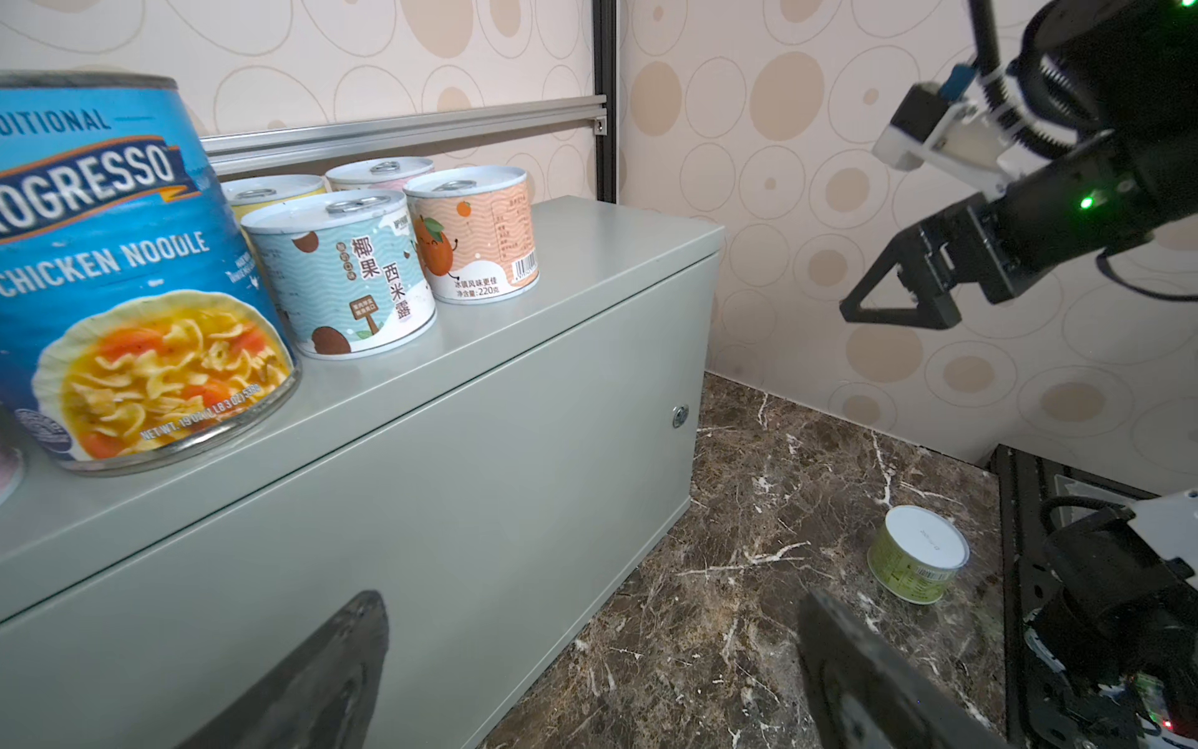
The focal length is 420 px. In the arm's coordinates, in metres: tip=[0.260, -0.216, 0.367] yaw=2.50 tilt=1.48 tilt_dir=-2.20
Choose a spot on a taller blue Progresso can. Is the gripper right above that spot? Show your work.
Taller blue Progresso can: pixel (130, 272)
Going straight down, the gripper lands: below the image
Gap right in the image ≈ -0.140 m
Gap up in the image ≈ 0.074 m
Image right, in the arm's axes = (cos(yaw), sin(yaw)) = (cos(2.50), sin(2.50)) = (-0.801, 0.598)
Image up, in the arm's axes = (-sin(yaw), cos(yaw)) = (-0.598, -0.801)
Move = gap right × image right + gap up × image up = -0.140 × (-0.801, 0.598) + 0.074 × (-0.598, -0.801) = (0.068, -0.143) m
New position = tip + move = (0.260, -0.216) + (0.068, -0.143) = (0.328, -0.359) m
Length of the move = √(0.068² + (-0.143)²) = 0.158 m
Lined up (within 0.02 m)? 0.158 ≥ 0.02, so no
